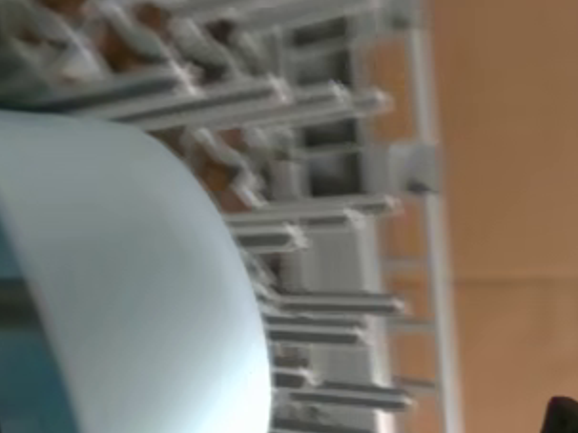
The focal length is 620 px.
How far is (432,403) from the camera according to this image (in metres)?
0.378

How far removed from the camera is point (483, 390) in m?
0.551

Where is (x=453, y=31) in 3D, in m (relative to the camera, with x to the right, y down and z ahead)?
(0.138, -0.156, 0.528)

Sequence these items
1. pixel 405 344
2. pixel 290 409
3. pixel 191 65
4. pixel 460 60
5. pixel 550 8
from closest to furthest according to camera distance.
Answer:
pixel 191 65
pixel 290 409
pixel 405 344
pixel 550 8
pixel 460 60

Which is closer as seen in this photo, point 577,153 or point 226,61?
point 226,61

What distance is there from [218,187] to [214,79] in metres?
0.055

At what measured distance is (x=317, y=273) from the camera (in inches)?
14.41

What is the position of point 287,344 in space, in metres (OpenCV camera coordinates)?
(-0.001, 0.074, 0.356)

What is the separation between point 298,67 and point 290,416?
21.0cm

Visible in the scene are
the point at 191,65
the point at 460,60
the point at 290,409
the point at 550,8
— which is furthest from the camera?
the point at 460,60

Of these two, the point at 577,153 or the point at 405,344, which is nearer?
the point at 405,344

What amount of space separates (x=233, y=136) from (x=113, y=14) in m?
0.094

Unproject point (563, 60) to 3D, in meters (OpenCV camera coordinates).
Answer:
(0.214, -0.122, 0.488)

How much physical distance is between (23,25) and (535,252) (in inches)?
17.07

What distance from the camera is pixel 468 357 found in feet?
1.819

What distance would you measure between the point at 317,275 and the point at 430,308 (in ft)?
0.232

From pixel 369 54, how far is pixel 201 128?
0.402 ft

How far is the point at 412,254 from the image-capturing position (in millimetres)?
372

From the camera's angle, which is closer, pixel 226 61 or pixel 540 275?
pixel 226 61

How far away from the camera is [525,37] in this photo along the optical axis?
1.641ft

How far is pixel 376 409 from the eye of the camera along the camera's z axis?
1.216 feet

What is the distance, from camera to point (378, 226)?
1.227ft

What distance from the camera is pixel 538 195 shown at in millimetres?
509
